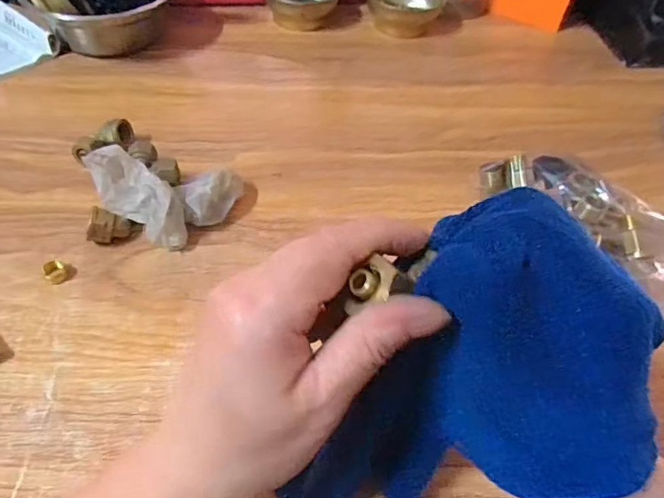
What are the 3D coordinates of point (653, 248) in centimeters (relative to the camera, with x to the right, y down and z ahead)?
(23.7, 0.1, 39.4)

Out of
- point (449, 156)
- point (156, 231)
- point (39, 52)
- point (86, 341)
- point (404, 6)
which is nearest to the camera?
point (86, 341)

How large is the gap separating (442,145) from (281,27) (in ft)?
0.927

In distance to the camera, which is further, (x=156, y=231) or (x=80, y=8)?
(x=80, y=8)

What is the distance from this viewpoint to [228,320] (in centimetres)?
15.6

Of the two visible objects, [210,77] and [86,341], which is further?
[210,77]

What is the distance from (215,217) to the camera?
1.286 feet

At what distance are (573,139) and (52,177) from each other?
51.2cm

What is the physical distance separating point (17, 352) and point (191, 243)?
14.1cm

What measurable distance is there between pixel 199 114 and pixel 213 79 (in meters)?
0.078

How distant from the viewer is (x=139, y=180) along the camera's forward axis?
1.198 feet

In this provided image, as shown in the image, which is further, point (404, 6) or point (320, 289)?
point (404, 6)

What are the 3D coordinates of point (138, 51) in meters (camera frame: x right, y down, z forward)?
(-0.230, -0.232, 0.592)

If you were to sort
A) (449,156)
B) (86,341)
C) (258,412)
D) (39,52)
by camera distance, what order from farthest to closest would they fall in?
(39,52) > (449,156) > (86,341) > (258,412)

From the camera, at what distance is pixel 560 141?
54.2 centimetres

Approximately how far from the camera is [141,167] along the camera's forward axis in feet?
1.207

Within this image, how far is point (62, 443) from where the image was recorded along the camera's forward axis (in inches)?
10.81

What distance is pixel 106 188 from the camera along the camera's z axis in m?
0.368

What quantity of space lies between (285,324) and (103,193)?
0.271 metres

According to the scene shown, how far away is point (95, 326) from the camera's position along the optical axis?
32.9 cm

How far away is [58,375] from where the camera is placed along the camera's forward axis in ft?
0.997

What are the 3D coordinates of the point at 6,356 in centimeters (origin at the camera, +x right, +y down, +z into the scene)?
(-21.2, 7.0, 30.7)

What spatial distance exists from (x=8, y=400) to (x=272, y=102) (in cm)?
37.8
